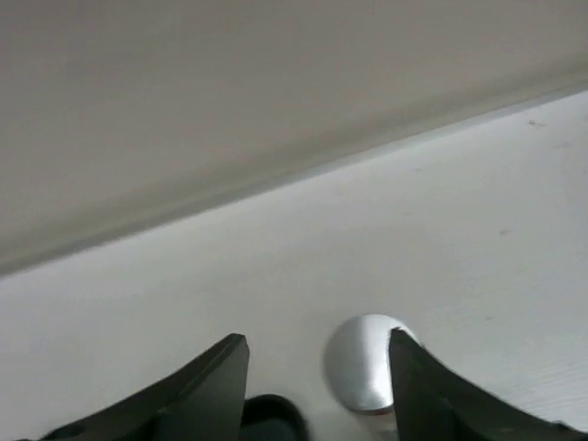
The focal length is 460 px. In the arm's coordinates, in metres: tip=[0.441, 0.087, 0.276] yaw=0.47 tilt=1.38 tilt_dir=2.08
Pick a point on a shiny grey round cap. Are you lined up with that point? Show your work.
Shiny grey round cap: pixel (355, 360)
Where the gripper would land, going straight down: (378, 420)
Offset right in the image ≈ -0.010 m
Offset up in the image ≈ 0.033 m
Image right, in the arm's axes = (cos(yaw), sin(yaw)) = (cos(0.47), sin(0.47)) = (0.892, 0.453)
Image up, in the arm's axes = (-sin(yaw), cos(yaw)) = (-0.453, 0.892)
Move = offset right · image right + offset up · image up = -0.010 · (0.892, 0.453) + 0.033 · (-0.453, 0.892) = (-0.024, 0.025) m
Target = tip + move = (0.441, 0.087) + (-0.024, 0.025) = (0.417, 0.112) m
Length of the move = √((-0.024)² + 0.025²) = 0.035 m
Lined up (within 0.02 m)? 0.035 ≥ 0.02, so no
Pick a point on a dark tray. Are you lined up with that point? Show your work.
Dark tray: pixel (274, 428)
Where the gripper would land, going straight down: (378, 420)
Offset right in the image ≈ -0.115 m
Offset up in the image ≈ 0.030 m
Image right, in the arm's axes = (cos(yaw), sin(yaw)) = (cos(0.47), sin(0.47)) = (0.892, 0.453)
Image up, in the arm's axes = (-sin(yaw), cos(yaw)) = (-0.453, 0.892)
Move = offset right · image right + offset up · image up = -0.115 · (0.892, 0.453) + 0.030 · (-0.453, 0.892) = (-0.116, -0.025) m
Target = tip + move = (0.441, 0.087) + (-0.116, -0.025) = (0.325, 0.062) m
Length of the move = √((-0.116)² + (-0.025)²) = 0.119 m
Lined up (within 0.02 m)? 0.119 ≥ 0.02, so no
